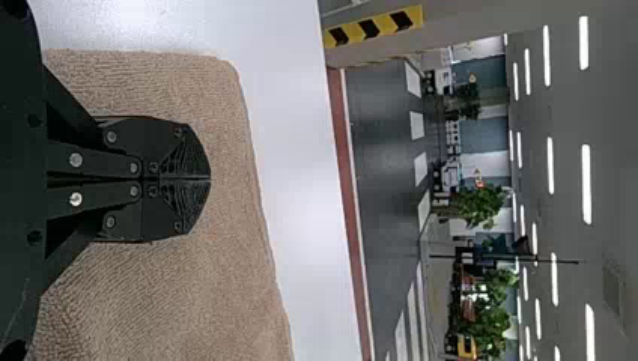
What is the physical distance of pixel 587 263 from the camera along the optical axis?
17.410ft

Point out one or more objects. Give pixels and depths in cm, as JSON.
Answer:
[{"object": "towel", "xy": [188, 294], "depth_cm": 20.6}]

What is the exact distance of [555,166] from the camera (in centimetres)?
672.3

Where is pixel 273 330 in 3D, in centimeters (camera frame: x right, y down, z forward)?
(-3.9, 12.9, 27.7)

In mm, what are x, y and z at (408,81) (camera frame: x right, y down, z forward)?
(1747, -1903, 6359)

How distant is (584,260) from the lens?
17.900 ft

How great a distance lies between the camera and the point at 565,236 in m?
6.434

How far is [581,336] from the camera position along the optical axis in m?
5.787

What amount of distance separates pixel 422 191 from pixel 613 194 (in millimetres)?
3139

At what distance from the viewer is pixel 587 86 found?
4.917m

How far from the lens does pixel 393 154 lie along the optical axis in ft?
15.395

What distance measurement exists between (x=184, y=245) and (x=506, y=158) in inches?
423.11

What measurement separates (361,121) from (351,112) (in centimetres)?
32.5

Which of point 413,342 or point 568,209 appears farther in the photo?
point 568,209

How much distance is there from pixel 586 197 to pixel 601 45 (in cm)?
226.8

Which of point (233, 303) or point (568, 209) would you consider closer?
point (233, 303)

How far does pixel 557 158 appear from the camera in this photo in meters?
6.626

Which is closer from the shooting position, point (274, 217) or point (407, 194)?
point (274, 217)
